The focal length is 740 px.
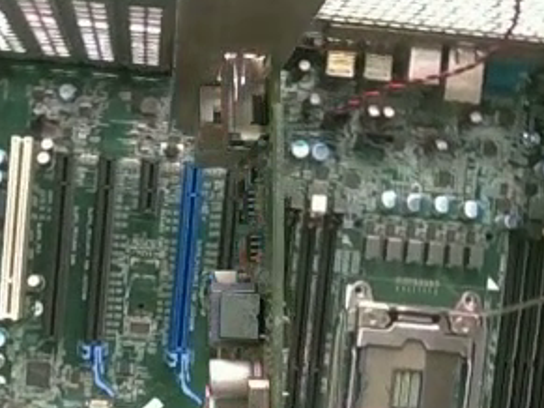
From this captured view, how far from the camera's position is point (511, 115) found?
0.39m

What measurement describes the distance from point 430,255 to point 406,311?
0.098 feet

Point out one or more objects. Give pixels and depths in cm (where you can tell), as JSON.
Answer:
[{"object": "green motherboard", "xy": [118, 378], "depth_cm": 34.7}, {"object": "gpu", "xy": [236, 399]}, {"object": "square silver processor socket", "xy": [402, 390], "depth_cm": 36.9}]

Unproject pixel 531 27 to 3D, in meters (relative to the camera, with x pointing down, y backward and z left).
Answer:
(-0.072, -0.332, -0.106)

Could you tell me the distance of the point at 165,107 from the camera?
0.36 m

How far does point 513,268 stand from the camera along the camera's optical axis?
381 mm

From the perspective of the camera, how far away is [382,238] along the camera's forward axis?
0.37 meters

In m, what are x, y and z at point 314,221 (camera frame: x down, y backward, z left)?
(0.009, -0.364, -0.020)

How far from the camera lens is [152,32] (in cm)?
29.9

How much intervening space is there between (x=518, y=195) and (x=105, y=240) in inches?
8.09

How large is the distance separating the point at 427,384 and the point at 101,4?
0.24 metres

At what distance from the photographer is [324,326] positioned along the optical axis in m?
0.36

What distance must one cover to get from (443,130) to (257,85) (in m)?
0.27

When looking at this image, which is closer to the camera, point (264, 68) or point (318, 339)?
point (264, 68)

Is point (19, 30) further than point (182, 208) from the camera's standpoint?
No

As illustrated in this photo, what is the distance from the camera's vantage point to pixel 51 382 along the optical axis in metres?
0.34

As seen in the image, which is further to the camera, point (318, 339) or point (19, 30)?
point (318, 339)

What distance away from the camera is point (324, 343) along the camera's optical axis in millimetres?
364
